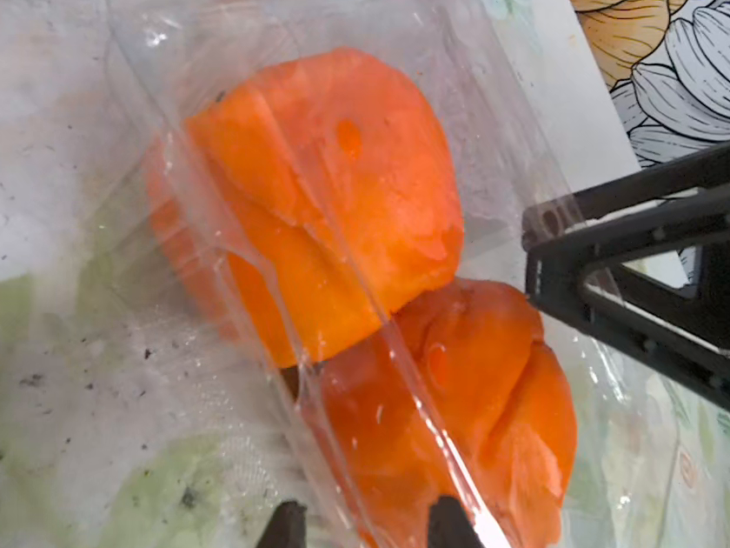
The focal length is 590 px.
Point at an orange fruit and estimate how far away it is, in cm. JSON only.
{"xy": [324, 147], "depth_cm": 12.9}
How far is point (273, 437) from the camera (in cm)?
15.9
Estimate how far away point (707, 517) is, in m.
0.378
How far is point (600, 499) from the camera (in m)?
0.277
